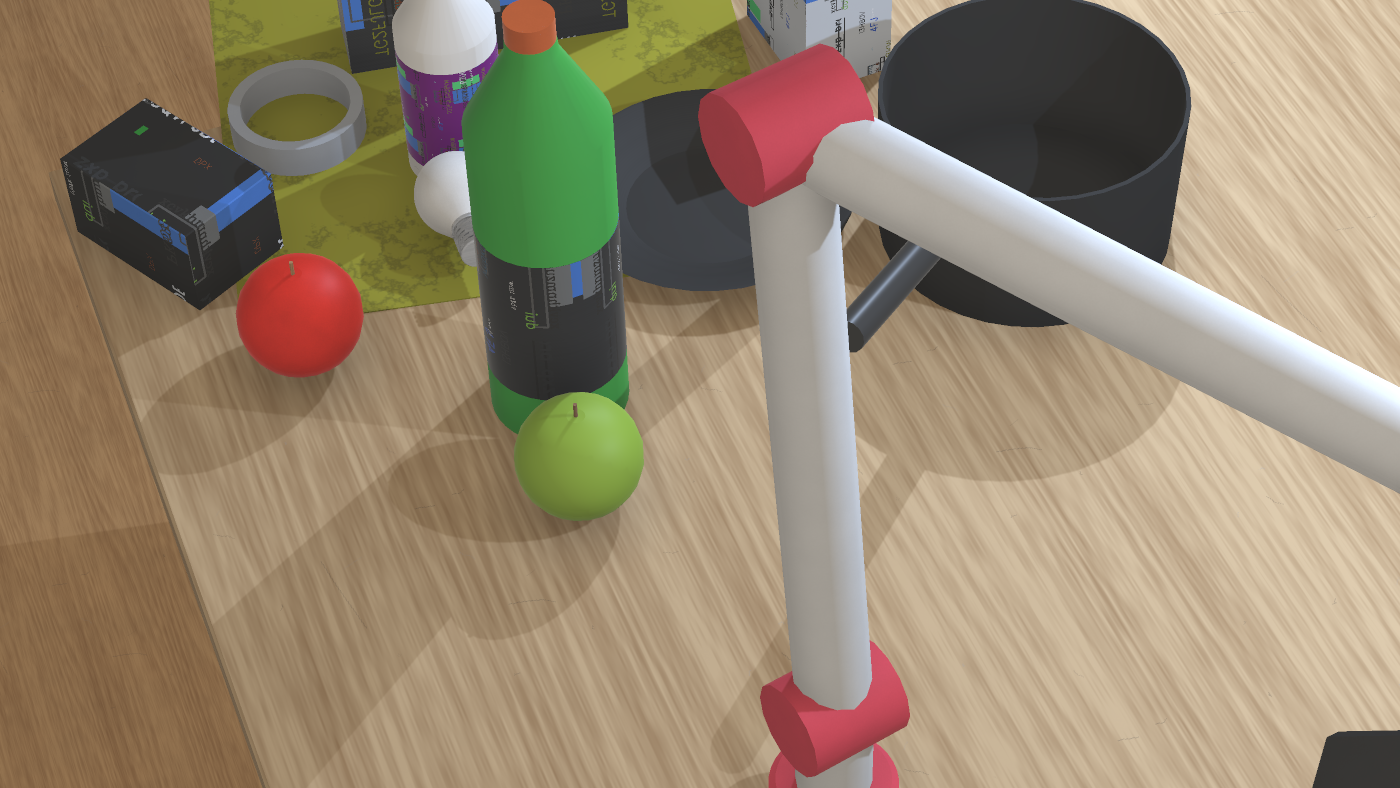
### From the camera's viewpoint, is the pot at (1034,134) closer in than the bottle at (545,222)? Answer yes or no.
no

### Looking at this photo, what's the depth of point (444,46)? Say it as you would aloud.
one hundred ninety-seven centimetres

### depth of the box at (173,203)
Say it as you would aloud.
one hundred ninety-five centimetres

